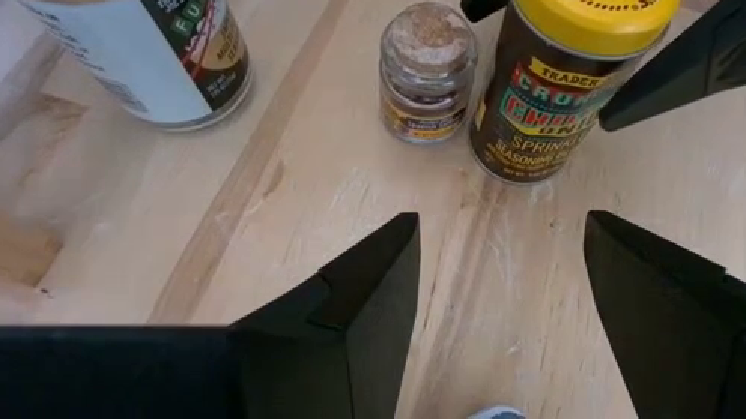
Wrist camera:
More than 20 millimetres wide: is that true of the small jar at (x=427, y=60)?
(A) No
(B) Yes
B
Give me the depth of the small jar at (x=427, y=60).
(A) 337 millimetres
(B) 611 millimetres
(C) 186 millimetres
(D) 1107 millimetres
C
Whats the length of the small jar at (x=427, y=60)
(A) 62 millimetres
(B) 43 millimetres
A
